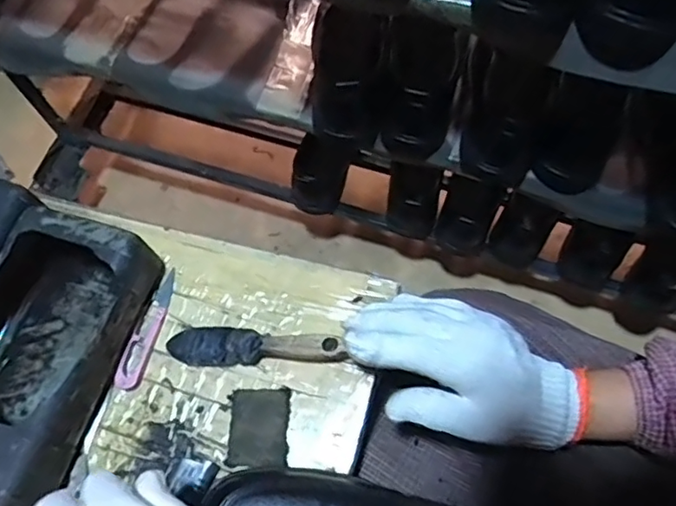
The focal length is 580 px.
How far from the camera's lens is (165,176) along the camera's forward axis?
1.109m

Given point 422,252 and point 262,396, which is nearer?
point 262,396

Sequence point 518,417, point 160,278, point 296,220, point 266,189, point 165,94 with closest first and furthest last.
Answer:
1. point 518,417
2. point 160,278
3. point 165,94
4. point 266,189
5. point 296,220

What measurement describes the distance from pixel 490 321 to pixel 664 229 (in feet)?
1.137

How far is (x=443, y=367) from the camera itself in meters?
0.389

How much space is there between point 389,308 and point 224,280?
145 mm

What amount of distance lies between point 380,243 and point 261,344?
1.992 ft

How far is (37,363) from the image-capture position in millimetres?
464

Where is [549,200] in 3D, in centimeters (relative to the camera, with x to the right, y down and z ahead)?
(24.9, -6.2, 68.6)

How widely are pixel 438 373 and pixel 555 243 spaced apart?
722 mm

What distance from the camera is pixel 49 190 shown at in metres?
1.014

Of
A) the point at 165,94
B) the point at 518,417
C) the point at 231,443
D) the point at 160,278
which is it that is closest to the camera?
the point at 518,417

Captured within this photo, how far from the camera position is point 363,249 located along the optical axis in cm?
103.0

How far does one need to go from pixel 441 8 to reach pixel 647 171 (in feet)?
0.895

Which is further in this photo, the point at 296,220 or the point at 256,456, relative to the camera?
the point at 296,220

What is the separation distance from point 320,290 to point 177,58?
447 millimetres

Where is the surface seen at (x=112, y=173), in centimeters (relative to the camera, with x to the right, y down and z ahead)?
(-43.5, -15.3, 112.2)

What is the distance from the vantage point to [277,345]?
1.447 ft

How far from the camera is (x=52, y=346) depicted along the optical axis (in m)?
0.470

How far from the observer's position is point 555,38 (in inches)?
18.24

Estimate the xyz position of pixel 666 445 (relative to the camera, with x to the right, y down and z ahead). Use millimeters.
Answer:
(217, 127, 385)

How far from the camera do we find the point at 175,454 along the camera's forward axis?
1.419ft

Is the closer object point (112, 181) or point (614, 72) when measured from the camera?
point (614, 72)
